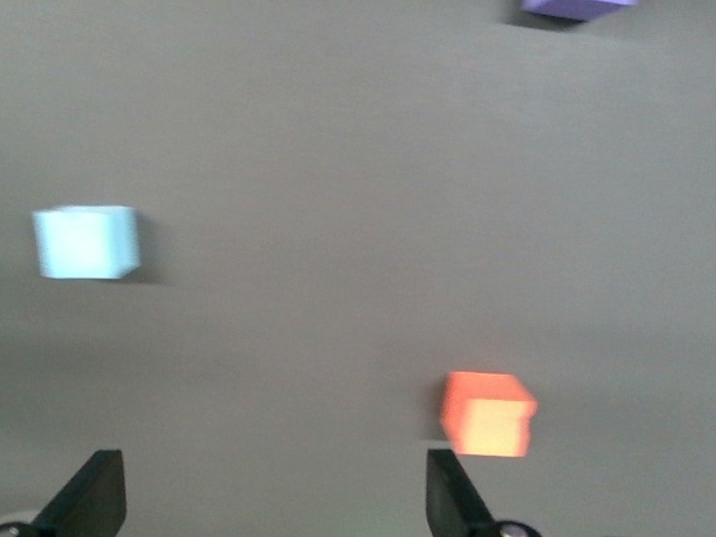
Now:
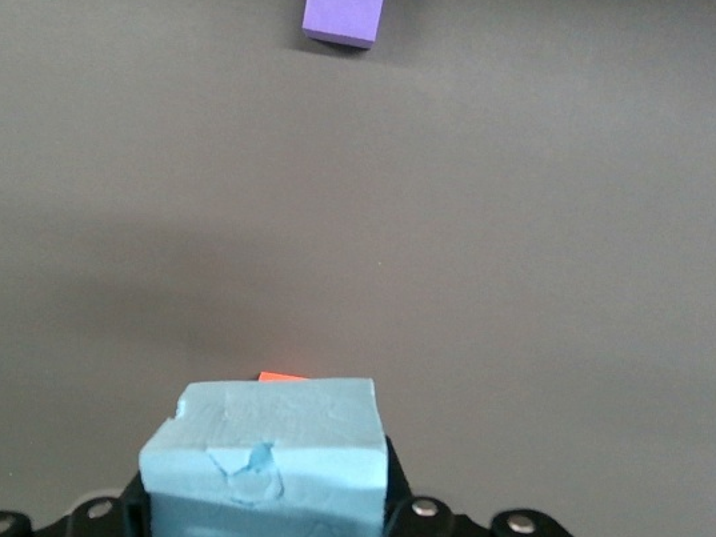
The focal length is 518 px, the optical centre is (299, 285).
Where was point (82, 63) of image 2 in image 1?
[274, 46]
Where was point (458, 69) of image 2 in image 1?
[672, 37]
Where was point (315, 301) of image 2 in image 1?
[512, 290]
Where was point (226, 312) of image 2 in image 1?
[417, 309]
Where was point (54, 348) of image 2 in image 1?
[220, 365]
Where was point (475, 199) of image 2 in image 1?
[681, 171]
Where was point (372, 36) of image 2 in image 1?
[627, 1]
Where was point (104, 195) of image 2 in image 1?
[290, 189]
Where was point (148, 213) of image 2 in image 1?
[339, 207]
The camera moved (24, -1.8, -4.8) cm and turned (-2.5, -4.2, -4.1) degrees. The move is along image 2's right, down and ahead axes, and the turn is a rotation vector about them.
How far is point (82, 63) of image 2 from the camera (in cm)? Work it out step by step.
Same point in image 1: (274, 46)
Lens distortion: small
Without the rotation = (274, 46) rotated by (2.5, 4.2, 4.1) degrees = (330, 18)
Disparity in x = 330 - 82 = 248 px
Pixels from centre = 330 - 299 = 31 px
Depth = (focal length · move right - pixels from centre · move ahead) / disparity = (518 · 24 - 31 · (-4.8)) / 248 = (12432 - (-148.8)) / 248 = 12580.8 / 248 = 50.7 cm
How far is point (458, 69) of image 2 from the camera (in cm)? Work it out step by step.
Same point in image 1: (672, 37)
Lens distortion: small
Without the rotation = (672, 37) rotated by (2.5, 4.2, 4.1) degrees = (762, 24)
Disparity in x = 762 - 458 = 304 px
Pixels from centre = 762 - 299 = 463 px
Depth = (focal length · move right - pixels from centre · move ahead) / disparity = (518 · 24 - 463 · (-4.8)) / 304 = (12432 - (-2222.4)) / 304 = 14654.4 / 304 = 48.2 cm
